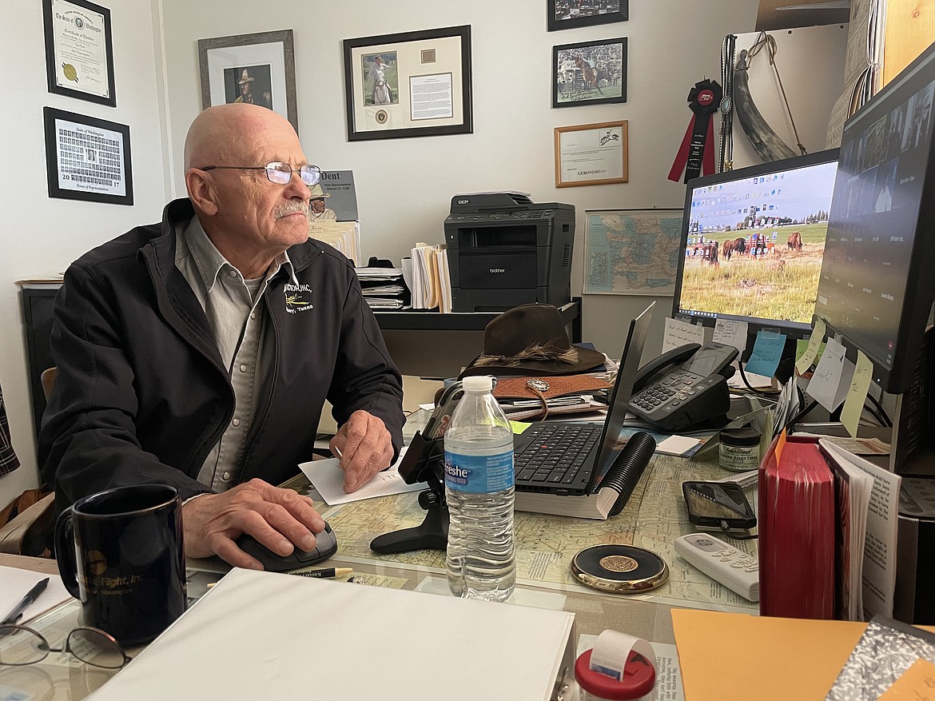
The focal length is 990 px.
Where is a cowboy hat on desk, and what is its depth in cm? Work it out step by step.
Pixel: (530, 345)
Edges: (483, 345), (603, 354)
Size in pixels = √((603 − 483)² + (354 − 345)²) = 120 px
Physical size ≈ 25.2 cm
Depth = focal length × physical size / size in pixels = 990 × 25.2 / 120 = 207.9 cm
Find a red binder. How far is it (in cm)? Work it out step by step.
Pixel: (797, 531)
Edges: (793, 437), (798, 617)
Size in pixels = √((798 − 793)² + (617 − 437)²) = 180 px
Physical size ≈ 14.7 cm
Depth = focal length × physical size / size in pixels = 990 × 14.7 / 180 = 80.8 cm
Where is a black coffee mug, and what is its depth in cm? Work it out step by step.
Pixel: (125, 559)
Edges: (117, 487), (133, 645)
Size in pixels = √((133 − 117)² + (645 − 487)²) = 159 px
Physical size ≈ 12.9 cm
Depth = focal length × physical size / size in pixels = 990 × 12.9 / 159 = 80.3 cm
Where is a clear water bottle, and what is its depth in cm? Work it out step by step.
Pixel: (479, 496)
Edges: (478, 376), (482, 597)
Size in pixels = √((482 − 478)² + (597 − 376)²) = 221 px
Physical size ≈ 20.7 cm
Depth = focal length × physical size / size in pixels = 990 × 20.7 / 221 = 92.7 cm
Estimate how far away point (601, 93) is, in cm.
280.2
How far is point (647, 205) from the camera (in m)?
2.829
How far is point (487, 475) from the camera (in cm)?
89.3
